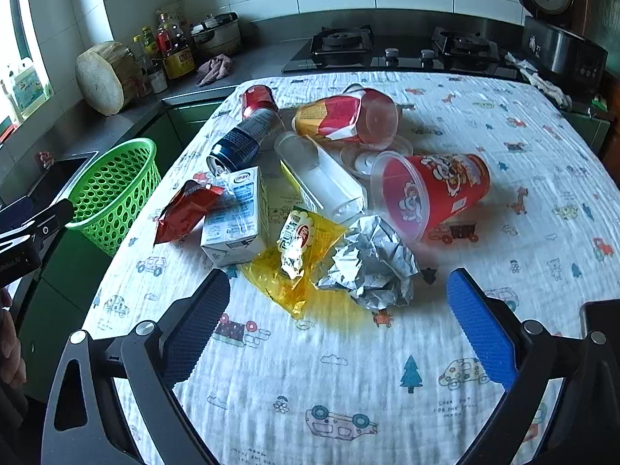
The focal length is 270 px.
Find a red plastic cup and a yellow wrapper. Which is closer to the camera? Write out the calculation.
Red plastic cup: pixel (406, 196), depth ≈ 30.1 cm
Yellow wrapper: pixel (281, 272), depth ≈ 21.7 cm
Depths: 21.7 < 30.1
Closer to the camera: yellow wrapper
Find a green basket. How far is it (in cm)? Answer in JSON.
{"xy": [108, 196], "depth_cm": 51.1}
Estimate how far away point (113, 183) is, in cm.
51.7
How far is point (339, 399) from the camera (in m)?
0.171
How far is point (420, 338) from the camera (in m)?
0.200
